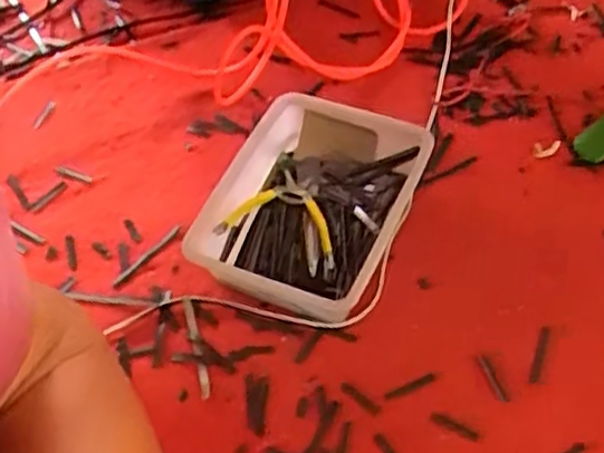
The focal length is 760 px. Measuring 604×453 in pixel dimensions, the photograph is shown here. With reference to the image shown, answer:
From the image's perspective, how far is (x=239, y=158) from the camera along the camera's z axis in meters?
1.022

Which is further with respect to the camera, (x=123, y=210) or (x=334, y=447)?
(x=123, y=210)

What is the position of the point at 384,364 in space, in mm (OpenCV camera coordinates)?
(87, 145, 806)

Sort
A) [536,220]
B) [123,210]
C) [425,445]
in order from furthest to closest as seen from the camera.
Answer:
[123,210] > [536,220] > [425,445]

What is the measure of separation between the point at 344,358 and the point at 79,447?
1.844 ft

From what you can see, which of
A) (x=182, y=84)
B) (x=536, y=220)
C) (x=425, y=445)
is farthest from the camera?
(x=182, y=84)

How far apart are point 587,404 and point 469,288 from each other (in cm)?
16.5

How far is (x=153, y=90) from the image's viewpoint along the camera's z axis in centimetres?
117.7

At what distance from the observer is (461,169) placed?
92.2cm

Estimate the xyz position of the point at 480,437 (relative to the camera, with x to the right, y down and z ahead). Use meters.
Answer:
(0.175, 0.207, 0.754)

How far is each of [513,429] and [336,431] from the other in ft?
0.569

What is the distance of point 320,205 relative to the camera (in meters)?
0.929

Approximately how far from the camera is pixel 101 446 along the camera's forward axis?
11.15 inches

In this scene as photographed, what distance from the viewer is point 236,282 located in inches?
33.29

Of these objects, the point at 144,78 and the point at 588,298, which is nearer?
the point at 588,298

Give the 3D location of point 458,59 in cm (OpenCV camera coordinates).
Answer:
(22.9, -24.5, 111.4)

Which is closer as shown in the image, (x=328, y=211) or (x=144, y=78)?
(x=328, y=211)

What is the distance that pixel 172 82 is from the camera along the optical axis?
3.776ft

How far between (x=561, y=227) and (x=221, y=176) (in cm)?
43.4

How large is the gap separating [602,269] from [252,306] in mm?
387

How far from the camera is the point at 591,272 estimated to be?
0.833m

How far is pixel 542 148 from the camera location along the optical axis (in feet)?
3.066

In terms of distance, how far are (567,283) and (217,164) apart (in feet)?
1.533
